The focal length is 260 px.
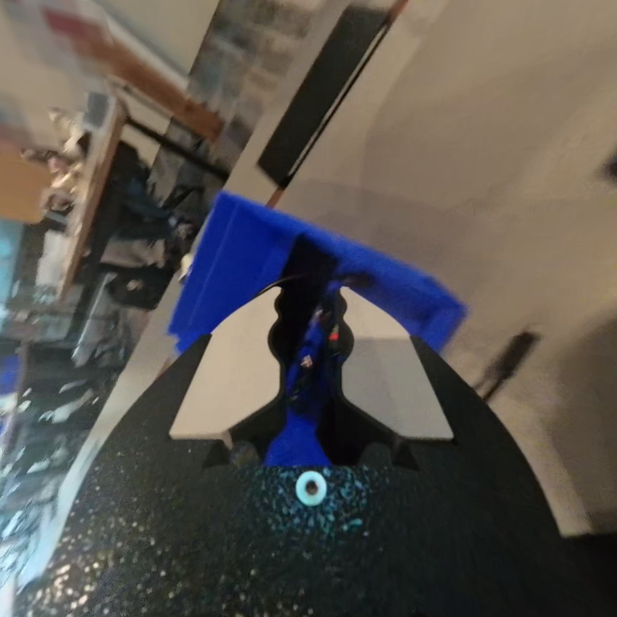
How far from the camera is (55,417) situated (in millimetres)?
3040

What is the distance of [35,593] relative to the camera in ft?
5.00

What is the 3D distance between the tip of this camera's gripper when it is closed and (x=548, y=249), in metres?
0.19

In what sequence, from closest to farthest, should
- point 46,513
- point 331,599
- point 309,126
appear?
point 331,599 < point 309,126 < point 46,513

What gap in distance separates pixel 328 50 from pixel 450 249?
37.2cm

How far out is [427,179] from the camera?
0.859 feet

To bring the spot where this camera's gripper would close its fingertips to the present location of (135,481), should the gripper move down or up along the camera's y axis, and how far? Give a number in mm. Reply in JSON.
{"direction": "down", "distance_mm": 45}

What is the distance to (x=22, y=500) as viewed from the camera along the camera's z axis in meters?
3.52

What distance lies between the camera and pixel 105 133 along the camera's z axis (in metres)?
1.27

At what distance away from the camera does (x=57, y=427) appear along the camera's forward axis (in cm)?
293.4

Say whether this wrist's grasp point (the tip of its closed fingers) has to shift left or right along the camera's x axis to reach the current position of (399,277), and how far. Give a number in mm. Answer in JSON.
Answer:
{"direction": "right", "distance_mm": 64}

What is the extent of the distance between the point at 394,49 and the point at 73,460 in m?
5.08

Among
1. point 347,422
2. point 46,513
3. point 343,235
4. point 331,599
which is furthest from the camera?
point 46,513

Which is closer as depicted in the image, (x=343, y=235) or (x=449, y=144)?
(x=449, y=144)

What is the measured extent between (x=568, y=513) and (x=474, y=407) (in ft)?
0.63

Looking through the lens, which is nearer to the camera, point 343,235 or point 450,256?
point 450,256

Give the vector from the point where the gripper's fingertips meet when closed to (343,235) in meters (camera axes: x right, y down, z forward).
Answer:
(0.043, -0.081, 0.175)

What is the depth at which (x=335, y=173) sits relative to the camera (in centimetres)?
34.2

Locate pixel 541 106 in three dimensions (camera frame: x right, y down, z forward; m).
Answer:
(0.189, -0.164, 0.210)

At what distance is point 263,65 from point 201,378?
2512mm

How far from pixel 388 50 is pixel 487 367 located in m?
0.38

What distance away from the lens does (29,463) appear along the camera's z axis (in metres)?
3.12

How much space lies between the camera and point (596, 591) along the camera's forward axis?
14.5cm

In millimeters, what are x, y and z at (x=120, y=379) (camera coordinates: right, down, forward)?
(-556, 211, 767)

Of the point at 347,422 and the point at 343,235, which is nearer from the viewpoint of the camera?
the point at 347,422

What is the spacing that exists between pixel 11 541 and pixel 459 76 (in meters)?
6.81

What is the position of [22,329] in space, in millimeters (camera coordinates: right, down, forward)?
(-3975, 289, 3604)
